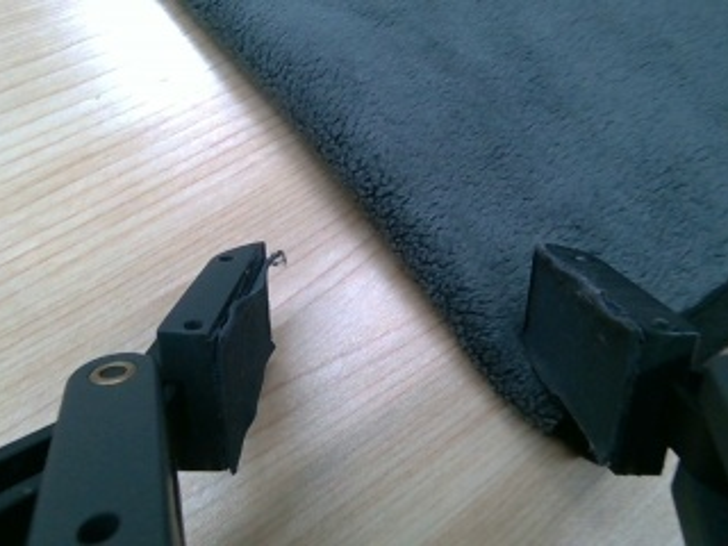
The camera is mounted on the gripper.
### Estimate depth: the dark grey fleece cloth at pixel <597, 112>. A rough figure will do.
137 mm

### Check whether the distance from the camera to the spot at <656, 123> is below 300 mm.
Yes

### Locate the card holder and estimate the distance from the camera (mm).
Can't see any card holder

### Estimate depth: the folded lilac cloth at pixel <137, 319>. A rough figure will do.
Not visible

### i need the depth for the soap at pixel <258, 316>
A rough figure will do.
Can't see any soap

